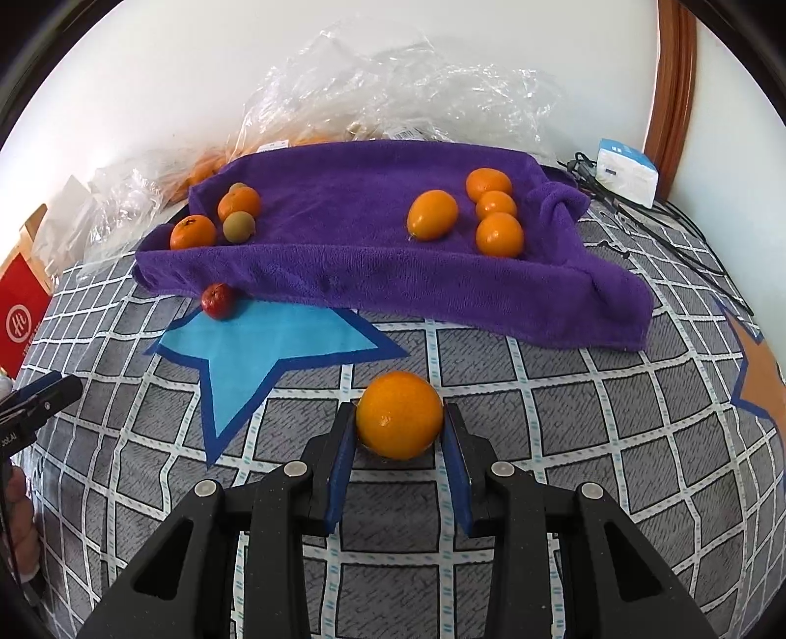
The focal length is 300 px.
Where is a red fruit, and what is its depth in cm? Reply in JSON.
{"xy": [217, 301], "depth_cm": 15.9}
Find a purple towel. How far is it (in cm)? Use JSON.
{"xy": [343, 264], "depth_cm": 14.7}
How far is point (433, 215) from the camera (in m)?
0.19
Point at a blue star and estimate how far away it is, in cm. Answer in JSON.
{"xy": [268, 344], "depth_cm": 15.8}
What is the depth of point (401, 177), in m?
0.28
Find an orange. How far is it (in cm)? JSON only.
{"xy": [399, 415], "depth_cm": 10.1}
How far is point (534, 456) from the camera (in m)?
0.11
